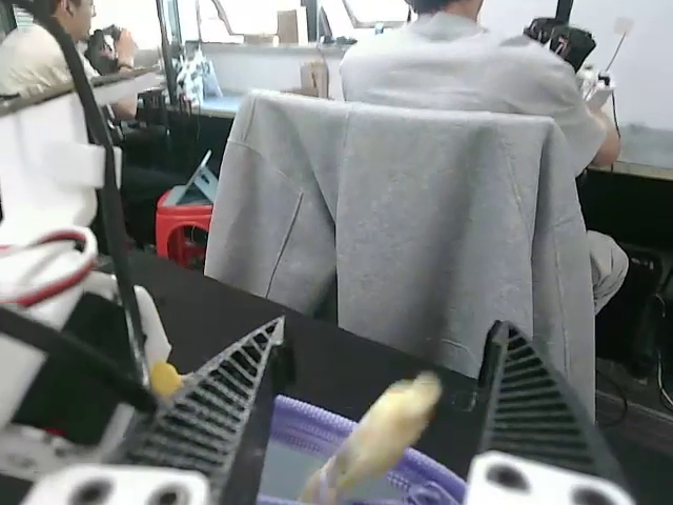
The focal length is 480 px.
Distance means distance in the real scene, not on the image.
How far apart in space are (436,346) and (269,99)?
357 millimetres

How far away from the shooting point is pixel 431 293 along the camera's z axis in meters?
0.558

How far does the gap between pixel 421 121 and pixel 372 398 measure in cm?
27.9

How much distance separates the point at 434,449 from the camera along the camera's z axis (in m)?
0.377

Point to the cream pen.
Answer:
(381, 429)

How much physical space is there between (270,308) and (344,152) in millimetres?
195

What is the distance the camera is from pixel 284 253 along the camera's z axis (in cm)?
61.9

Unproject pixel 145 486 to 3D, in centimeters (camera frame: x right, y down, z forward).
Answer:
(-2.8, 3.6, 7.3)

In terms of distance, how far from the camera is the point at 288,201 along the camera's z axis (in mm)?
596

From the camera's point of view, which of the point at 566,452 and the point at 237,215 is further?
the point at 237,215

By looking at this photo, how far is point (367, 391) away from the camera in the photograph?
0.432 meters

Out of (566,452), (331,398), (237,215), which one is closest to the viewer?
(566,452)

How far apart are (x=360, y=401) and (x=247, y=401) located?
344 mm

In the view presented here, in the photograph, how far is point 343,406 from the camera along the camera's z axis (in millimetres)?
417

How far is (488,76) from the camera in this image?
0.538m

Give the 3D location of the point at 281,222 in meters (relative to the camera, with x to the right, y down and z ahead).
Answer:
(-0.062, -0.033, 0.607)

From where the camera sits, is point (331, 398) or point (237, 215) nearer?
point (331, 398)

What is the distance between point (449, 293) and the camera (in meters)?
0.554
